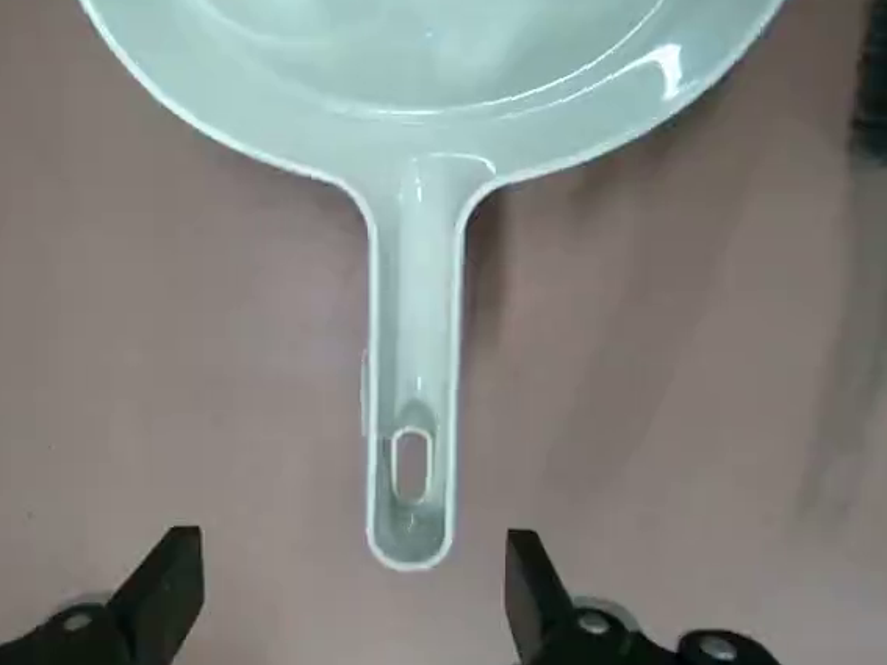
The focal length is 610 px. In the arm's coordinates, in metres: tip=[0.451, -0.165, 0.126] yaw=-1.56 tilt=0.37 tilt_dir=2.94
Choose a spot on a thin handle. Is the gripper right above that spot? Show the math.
Thin handle: at (416, 326)
Going straight down, the gripper lands at: (376, 440)
Offset right in the picture ≈ 0.012 m
Offset up in the picture ≈ 0.032 m
Picture right, in the arm's axes = (cos(yaw), sin(yaw)) = (cos(-1.56), sin(-1.56)) = (0.011, -1.000)
Picture up, in the arm's axes = (-sin(yaw), cos(yaw)) = (1.000, 0.011)
Move = offset right × picture right + offset up × picture up = 0.012 × (0.011, -1.000) + 0.032 × (1.000, 0.011) = (0.032, -0.012) m
New position = tip + move = (0.451, -0.165) + (0.032, -0.012) = (0.483, -0.177) m
Distance to move = √(0.032² + (-0.012)²) = 0.034 m
Lined up (within 0.02 m)? 0.034 ≥ 0.02, so no
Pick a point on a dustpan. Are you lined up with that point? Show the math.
Dustpan: at (424, 43)
Going straight down, the gripper lands at: (376, 440)
Offset right in the picture ≈ 0.010 m
Offset up in the picture ≈ 0.114 m
Picture right, in the arm's axes = (cos(yaw), sin(yaw)) = (cos(-1.56), sin(-1.56)) = (0.011, -1.000)
Picture up, in the arm's axes = (-sin(yaw), cos(yaw)) = (1.000, 0.011)
Move = offset right × picture right + offset up × picture up = 0.010 × (0.011, -1.000) + 0.114 × (1.000, 0.011) = (0.114, -0.009) m
New position = tip + move = (0.451, -0.165) + (0.114, -0.009) = (0.565, -0.174) m
Distance to move = √(0.114² + (-0.009)²) = 0.114 m
Lined up (within 0.02 m)? 0.114 ≥ 0.02, so no
